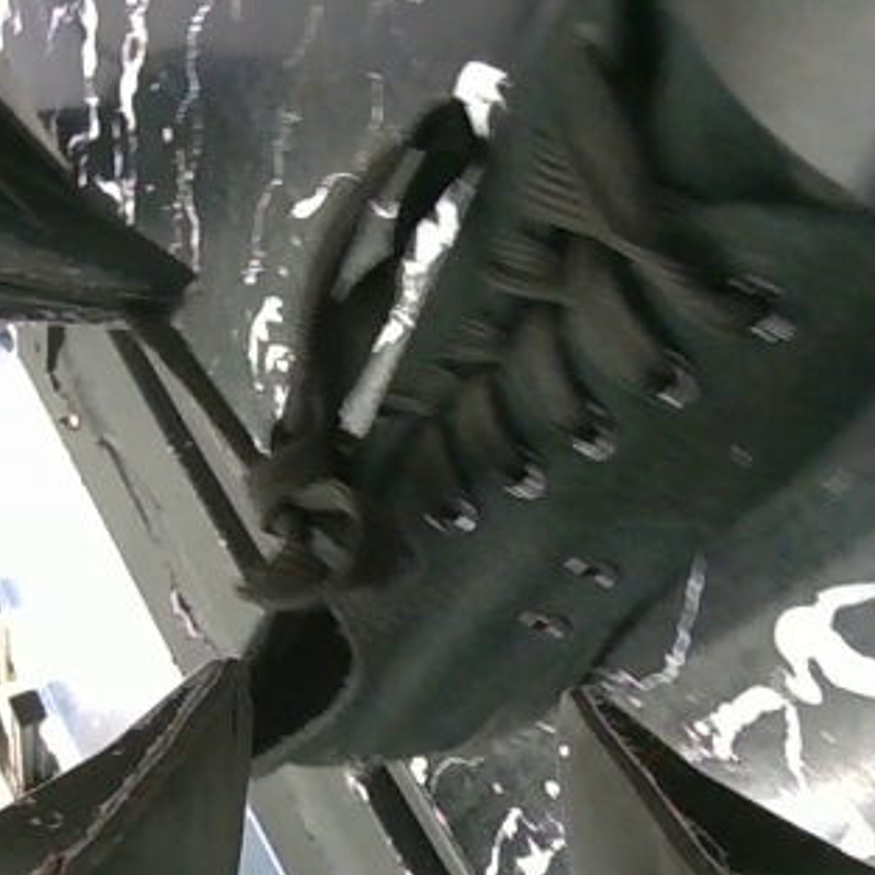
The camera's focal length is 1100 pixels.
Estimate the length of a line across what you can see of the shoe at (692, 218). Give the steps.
True span ≈ 8.0 cm
Endpoints: (548, 20), (863, 454)
Span in pixels = √((863 − 548)² + (454 − 20)²) = 536 px
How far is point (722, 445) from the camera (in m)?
0.151
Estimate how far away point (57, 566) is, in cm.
68.9
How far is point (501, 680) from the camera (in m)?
0.218
